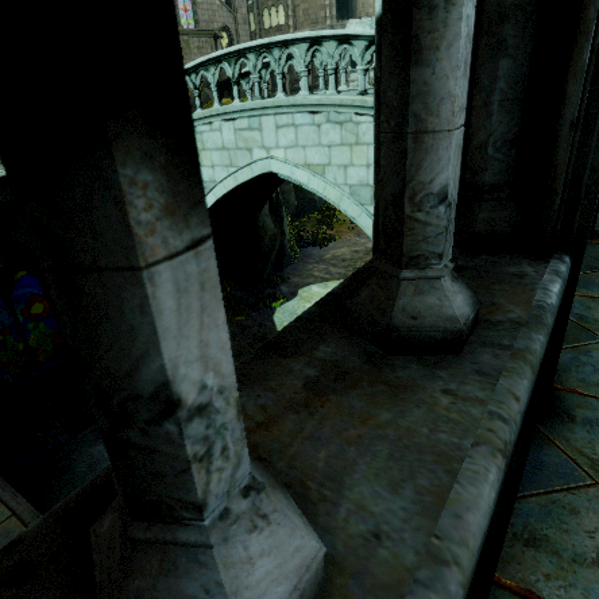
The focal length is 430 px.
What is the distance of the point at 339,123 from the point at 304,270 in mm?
9725

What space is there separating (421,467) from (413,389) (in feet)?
0.89

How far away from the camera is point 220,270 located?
1548 centimetres

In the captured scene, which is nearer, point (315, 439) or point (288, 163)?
point (315, 439)

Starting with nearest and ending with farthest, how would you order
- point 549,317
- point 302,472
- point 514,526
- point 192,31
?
point 302,472, point 549,317, point 514,526, point 192,31

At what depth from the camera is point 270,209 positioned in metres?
17.8

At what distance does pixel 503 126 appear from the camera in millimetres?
1876

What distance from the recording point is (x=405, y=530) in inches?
31.5

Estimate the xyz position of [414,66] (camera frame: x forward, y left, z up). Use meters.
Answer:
(1.07, -0.26, 0.54)

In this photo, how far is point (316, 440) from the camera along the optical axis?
40.0 inches

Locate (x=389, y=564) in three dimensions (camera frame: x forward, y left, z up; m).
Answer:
(0.74, -0.15, -0.46)

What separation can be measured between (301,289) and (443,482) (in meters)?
16.2

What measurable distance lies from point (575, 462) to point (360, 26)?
163ft

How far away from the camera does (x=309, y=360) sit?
132 cm

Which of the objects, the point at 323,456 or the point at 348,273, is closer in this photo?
the point at 323,456

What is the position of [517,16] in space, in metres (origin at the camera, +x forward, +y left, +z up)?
(1.72, -0.79, 1.03)

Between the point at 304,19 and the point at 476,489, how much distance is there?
52223 millimetres

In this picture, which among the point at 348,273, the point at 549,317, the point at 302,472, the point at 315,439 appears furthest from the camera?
the point at 348,273

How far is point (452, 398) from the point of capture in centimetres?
113

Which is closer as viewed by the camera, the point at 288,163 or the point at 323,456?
the point at 323,456

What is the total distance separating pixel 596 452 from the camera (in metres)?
2.20

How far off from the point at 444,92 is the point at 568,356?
2.44 meters

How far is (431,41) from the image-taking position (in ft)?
3.44
